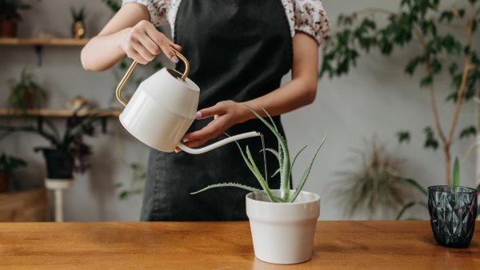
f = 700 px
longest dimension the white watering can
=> Probably 9 inches.
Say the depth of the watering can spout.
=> Roughly 45 inches.
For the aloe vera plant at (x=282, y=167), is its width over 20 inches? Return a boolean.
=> false
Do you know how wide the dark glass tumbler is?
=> It's about 3 inches across.
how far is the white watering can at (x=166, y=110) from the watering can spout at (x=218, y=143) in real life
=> Around 4 inches, point to point.
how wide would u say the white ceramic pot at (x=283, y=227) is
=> That'd be about 5 inches.
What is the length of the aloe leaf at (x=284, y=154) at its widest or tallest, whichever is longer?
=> 6 inches, roughly.
